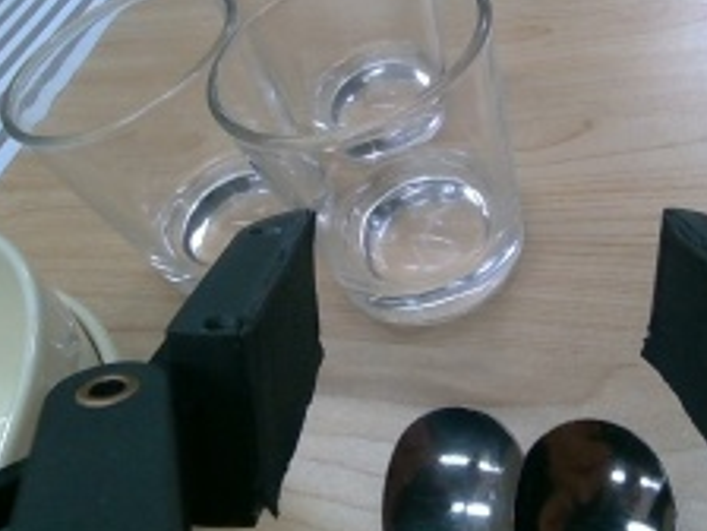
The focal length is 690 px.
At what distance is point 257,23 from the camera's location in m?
0.190

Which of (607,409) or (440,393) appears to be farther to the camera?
(440,393)

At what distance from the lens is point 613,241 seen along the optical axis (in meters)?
0.206

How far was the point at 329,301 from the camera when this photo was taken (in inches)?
9.11

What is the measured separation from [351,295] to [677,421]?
102 millimetres

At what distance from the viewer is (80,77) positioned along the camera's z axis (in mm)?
229

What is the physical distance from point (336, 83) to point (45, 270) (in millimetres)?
151

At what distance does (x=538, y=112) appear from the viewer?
0.823 feet

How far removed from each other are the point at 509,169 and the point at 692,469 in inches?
3.56

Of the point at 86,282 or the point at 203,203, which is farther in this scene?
the point at 86,282

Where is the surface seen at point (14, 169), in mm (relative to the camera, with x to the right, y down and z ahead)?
(-163, -47, 348)

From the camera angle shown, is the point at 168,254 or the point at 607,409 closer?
the point at 607,409

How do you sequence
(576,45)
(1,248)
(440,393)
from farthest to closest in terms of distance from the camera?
(576,45) > (440,393) > (1,248)

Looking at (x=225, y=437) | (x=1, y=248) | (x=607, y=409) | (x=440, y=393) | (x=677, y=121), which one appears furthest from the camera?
(x=677, y=121)

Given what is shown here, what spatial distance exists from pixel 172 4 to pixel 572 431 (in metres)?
0.180

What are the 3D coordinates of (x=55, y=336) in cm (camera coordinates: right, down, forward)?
(-5.7, 1.3, 14.1)

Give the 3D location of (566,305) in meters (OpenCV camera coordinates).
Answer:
(0.063, 0.012, 0.199)

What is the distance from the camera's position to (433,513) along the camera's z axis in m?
0.160

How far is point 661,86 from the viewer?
23.7 cm

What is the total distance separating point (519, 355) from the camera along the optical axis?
0.195 m

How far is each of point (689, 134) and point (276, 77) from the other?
0.453ft

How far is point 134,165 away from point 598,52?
18.0 cm

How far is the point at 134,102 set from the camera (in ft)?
0.807
